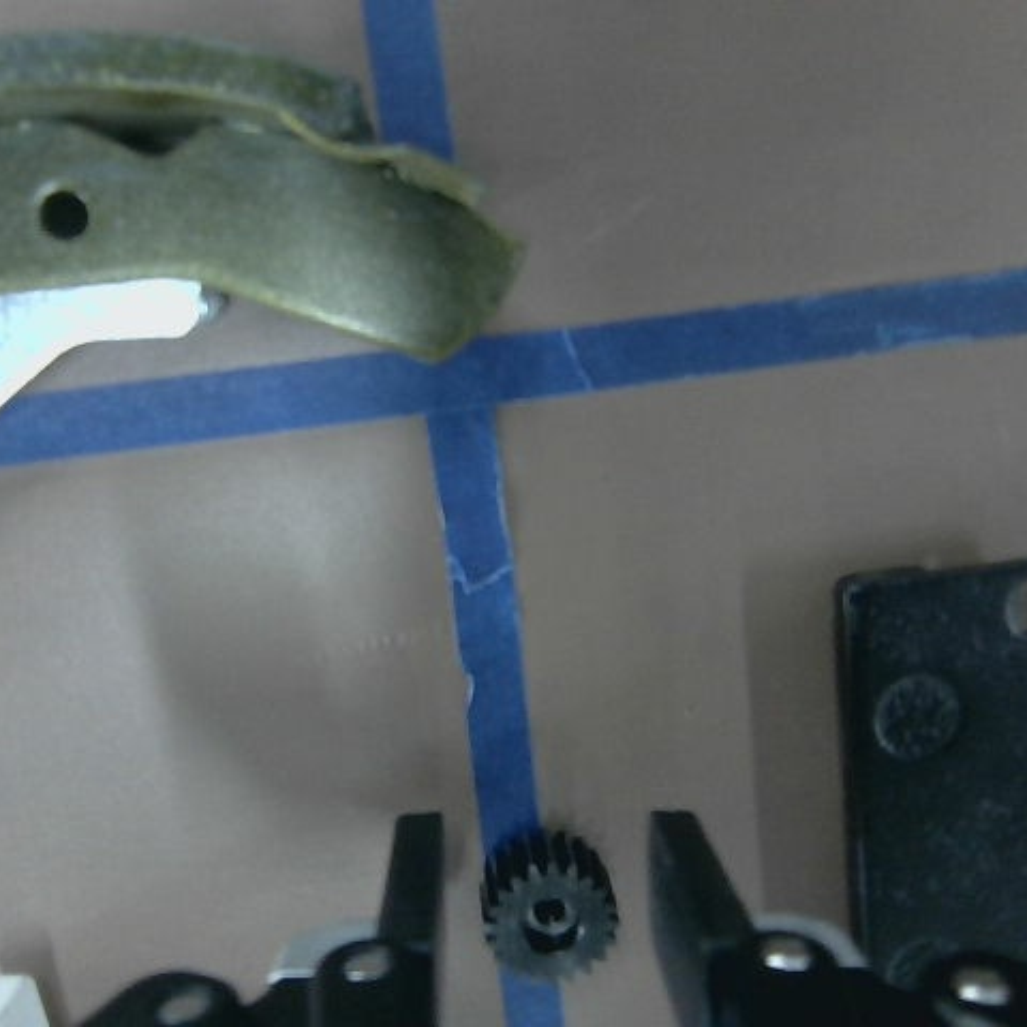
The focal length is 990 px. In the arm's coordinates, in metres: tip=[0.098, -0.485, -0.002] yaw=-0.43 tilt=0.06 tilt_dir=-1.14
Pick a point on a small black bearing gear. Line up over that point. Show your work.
Small black bearing gear: pixel (546, 916)
Spot straight below the gripper: (544, 873)
Gap right in the picture ≈ -0.001 m
Gap up in the picture ≈ -0.005 m
Picture right, in the arm's axes = (cos(yaw), sin(yaw)) = (cos(-0.43), sin(-0.43)) = (0.909, -0.417)
Picture up, in the arm's axes = (-sin(yaw), cos(yaw)) = (0.417, 0.909)
Move = gap right · picture right + gap up · picture up = -0.001 · (0.909, -0.417) + (-0.005) · (0.417, 0.909) = (-0.003, -0.004) m
Goal = tip + move = (0.098, -0.485) + (-0.003, -0.004) = (0.095, -0.489) m
Length of the move = √((-0.003)² + (-0.004)²) = 0.005 m
Lined up to begin with (within 0.02 m)? 0.005 < 0.02, so yes
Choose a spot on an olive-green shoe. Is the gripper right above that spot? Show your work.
Olive-green shoe: pixel (101, 193)
Spot straight below the gripper: (544, 873)
Gap right in the picture ≈ -0.057 m
Gap up in the picture ≈ 0.104 m
Picture right, in the arm's axes = (cos(yaw), sin(yaw)) = (cos(-0.43), sin(-0.43)) = (0.909, -0.417)
Picture up, in the arm's axes = (-sin(yaw), cos(yaw)) = (0.417, 0.909)
Move = gap right · picture right + gap up · picture up = -0.057 · (0.909, -0.417) + 0.104 · (0.417, 0.909) = (-0.008, 0.118) m
Goal = tip + move = (0.098, -0.485) + (-0.008, 0.118) = (0.090, -0.367) m
Length of the move = √((-0.008)² + 0.118²) = 0.118 m
Lined up (within 0.02 m)? 0.118 ≥ 0.02, so no
